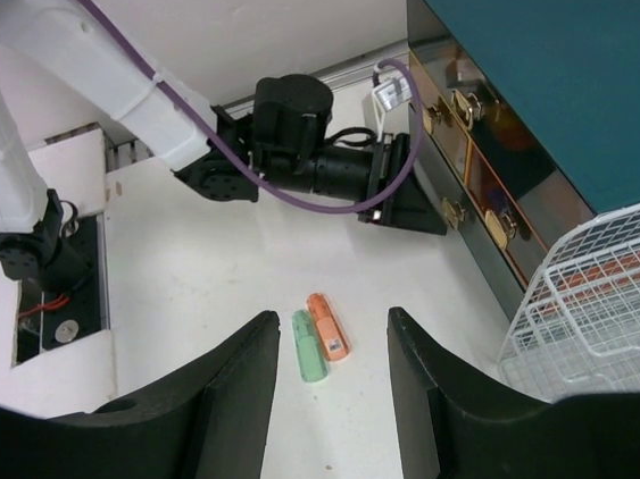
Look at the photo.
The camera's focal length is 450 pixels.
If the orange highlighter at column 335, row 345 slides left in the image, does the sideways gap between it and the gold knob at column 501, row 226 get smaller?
No.
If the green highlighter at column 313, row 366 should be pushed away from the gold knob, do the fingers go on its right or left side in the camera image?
Right.
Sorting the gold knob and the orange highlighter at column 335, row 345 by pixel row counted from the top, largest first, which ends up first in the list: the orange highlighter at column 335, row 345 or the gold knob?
The orange highlighter.
